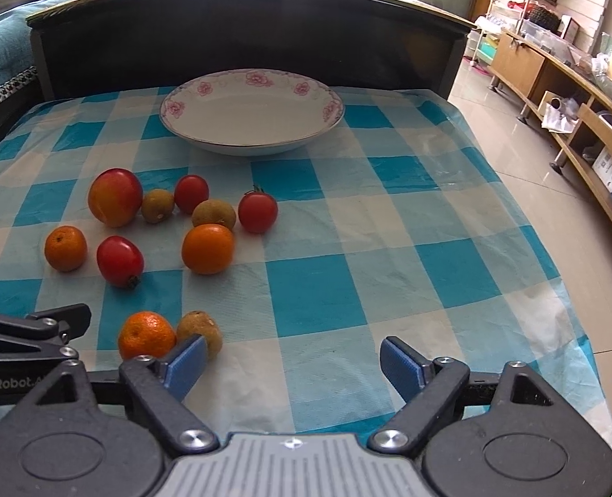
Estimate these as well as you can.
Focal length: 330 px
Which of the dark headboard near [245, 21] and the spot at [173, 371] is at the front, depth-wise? the spot at [173, 371]
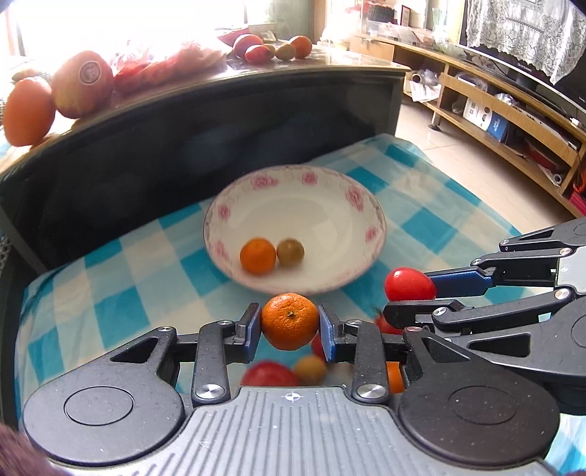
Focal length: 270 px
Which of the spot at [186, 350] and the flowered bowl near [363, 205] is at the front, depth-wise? the spot at [186, 350]
